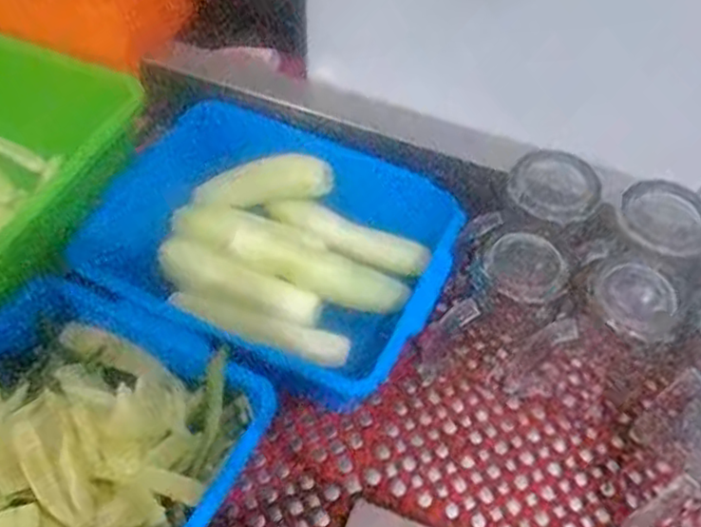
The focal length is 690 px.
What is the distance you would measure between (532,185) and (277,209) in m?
0.246

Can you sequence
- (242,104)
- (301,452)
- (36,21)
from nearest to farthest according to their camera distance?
(301,452) < (242,104) < (36,21)

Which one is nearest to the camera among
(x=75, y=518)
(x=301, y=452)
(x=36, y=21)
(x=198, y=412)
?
(x=75, y=518)

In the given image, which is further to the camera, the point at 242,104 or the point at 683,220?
the point at 242,104

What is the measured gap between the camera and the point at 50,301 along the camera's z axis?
1.867 ft

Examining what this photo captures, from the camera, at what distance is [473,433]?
624 mm

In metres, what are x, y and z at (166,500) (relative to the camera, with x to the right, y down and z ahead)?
(-0.129, 0.166, 0.485)

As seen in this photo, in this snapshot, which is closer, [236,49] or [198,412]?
[198,412]

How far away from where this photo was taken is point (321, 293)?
0.656 metres

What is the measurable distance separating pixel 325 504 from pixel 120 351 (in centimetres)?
21.3

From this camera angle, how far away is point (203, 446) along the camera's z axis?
53.9 cm

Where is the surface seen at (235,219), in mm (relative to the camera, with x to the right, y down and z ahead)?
(-113, -43, 674)

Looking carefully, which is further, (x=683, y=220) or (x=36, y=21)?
(x=36, y=21)

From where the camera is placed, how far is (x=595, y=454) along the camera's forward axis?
61.4cm

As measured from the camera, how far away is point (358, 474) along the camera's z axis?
59.8cm

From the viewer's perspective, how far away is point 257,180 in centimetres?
68.0

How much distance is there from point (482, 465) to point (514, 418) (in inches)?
2.18

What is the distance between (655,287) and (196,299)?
0.399 m

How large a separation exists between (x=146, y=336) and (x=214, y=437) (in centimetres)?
10.3

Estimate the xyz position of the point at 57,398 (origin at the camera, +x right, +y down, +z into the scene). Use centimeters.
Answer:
(-22.0, 10.1, 51.8)

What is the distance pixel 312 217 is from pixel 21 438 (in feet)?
1.087

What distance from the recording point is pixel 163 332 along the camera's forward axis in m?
0.574

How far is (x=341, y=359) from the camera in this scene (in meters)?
0.635
